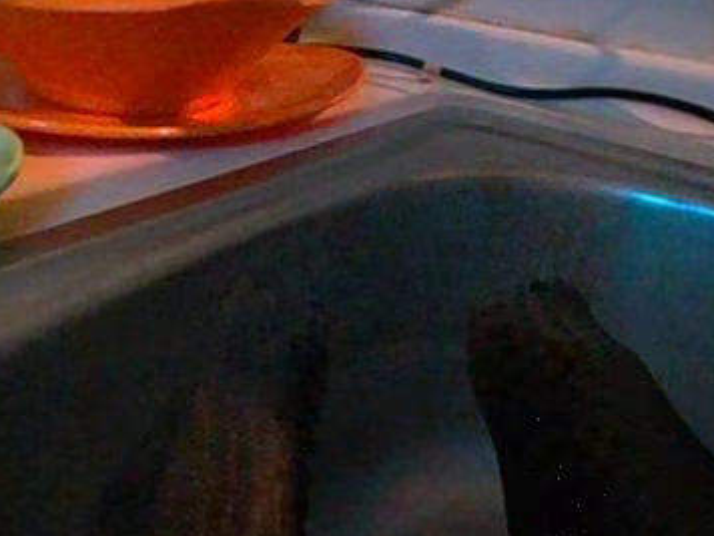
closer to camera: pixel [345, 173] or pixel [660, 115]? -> pixel [345, 173]
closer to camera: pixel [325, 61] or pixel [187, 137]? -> pixel [187, 137]
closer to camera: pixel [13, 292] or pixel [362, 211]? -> pixel [13, 292]
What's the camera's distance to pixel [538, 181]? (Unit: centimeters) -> approx. 35.9 cm
